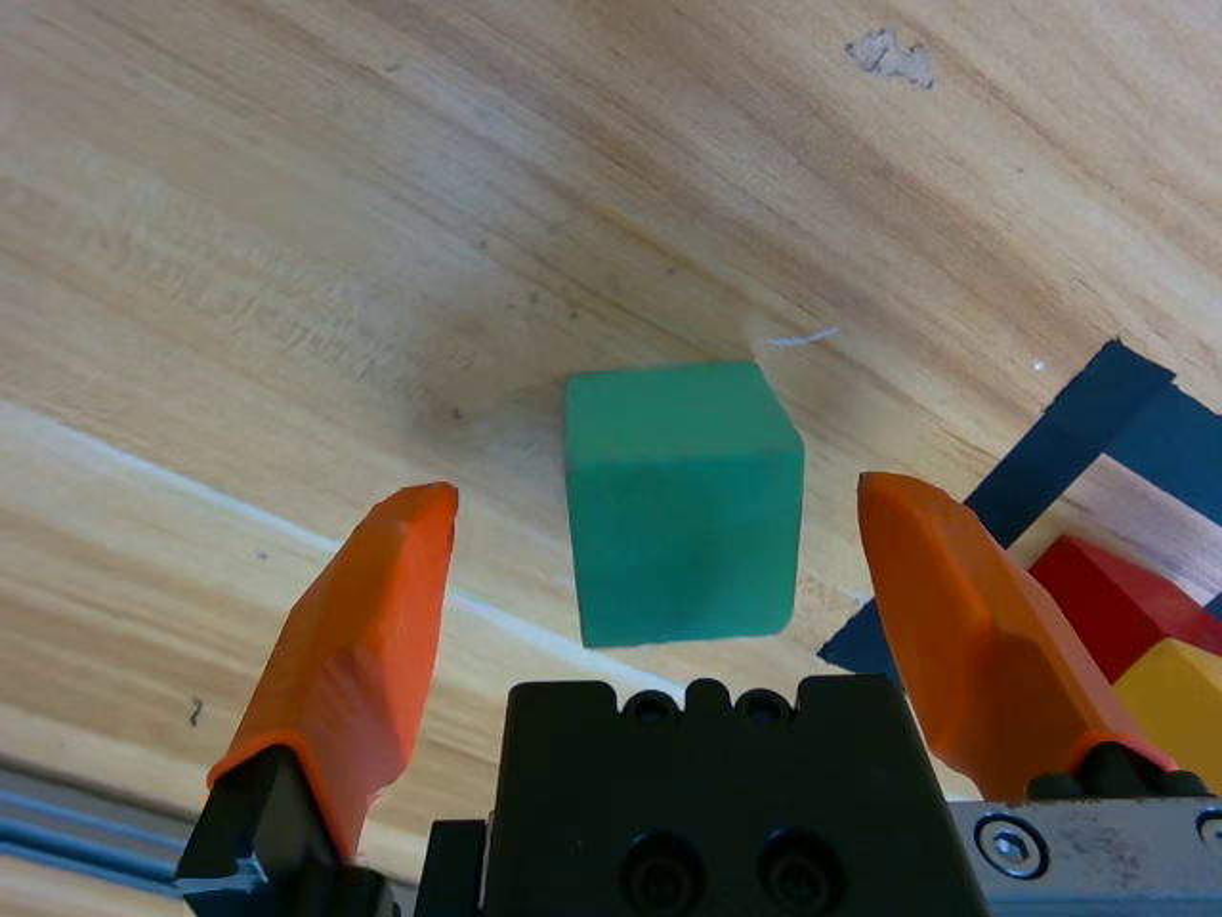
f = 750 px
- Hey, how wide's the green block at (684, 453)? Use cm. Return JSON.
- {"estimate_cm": 3.9}
